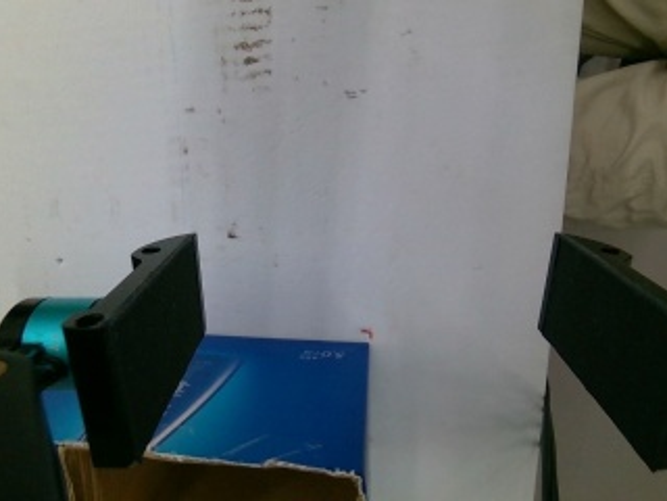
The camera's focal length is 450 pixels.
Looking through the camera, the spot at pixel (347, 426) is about 25 centimeters away.
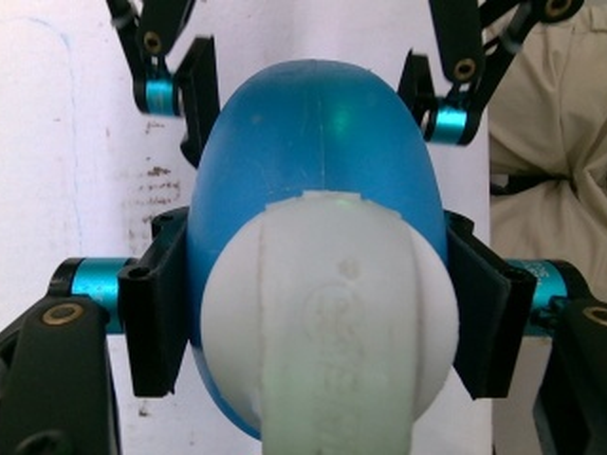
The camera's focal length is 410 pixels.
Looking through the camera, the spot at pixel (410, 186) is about 8 centimeters away.
